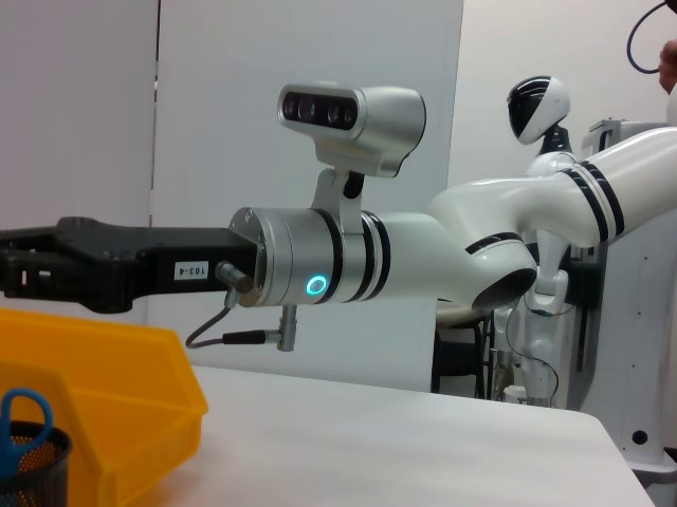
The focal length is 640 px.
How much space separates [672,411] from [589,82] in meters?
1.199

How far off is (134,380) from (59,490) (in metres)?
0.219

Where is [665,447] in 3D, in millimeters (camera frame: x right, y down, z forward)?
(1111, 637, 2158)

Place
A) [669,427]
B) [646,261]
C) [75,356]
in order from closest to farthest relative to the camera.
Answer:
[75,356]
[646,261]
[669,427]

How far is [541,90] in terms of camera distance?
203.7 cm

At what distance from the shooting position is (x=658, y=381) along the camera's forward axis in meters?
1.967

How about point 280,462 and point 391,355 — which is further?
point 391,355

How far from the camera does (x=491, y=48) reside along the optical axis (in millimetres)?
2450

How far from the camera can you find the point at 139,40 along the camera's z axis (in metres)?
0.818

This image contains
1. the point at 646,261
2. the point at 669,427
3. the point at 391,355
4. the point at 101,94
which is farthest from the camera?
the point at 669,427

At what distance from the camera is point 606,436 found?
27.78 inches

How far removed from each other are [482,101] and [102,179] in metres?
1.969

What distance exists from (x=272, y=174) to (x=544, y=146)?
1508 mm

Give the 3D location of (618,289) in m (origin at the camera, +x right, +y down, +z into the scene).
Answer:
(0.869, 0.103, 1.967)

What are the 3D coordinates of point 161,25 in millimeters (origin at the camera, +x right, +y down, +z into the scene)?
(-224, -304, 857)

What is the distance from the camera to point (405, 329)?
834 millimetres

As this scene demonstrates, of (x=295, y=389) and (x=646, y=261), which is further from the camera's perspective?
(x=646, y=261)

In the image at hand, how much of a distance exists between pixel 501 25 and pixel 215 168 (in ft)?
6.297

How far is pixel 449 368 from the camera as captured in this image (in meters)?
2.169

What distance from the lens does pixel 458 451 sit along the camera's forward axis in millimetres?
630

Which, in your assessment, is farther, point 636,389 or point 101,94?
point 636,389

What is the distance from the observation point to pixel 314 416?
70.1 cm

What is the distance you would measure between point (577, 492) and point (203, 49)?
674 millimetres
